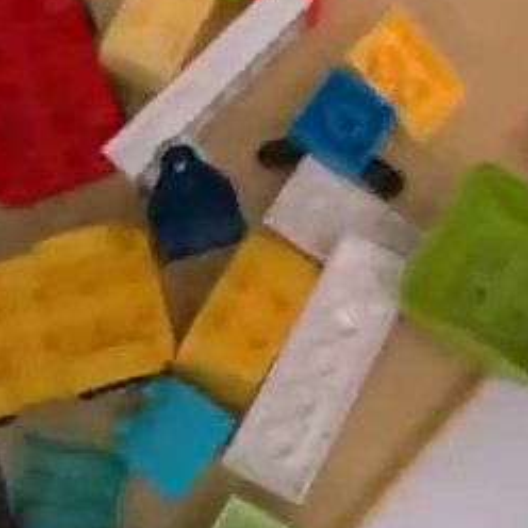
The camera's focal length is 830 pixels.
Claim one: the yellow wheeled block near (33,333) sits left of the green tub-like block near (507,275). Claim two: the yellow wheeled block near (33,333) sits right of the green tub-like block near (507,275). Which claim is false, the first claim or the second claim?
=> the second claim
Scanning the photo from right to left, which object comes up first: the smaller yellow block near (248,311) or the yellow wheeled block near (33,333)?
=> the smaller yellow block
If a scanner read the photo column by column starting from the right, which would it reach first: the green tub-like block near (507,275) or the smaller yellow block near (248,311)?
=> the green tub-like block
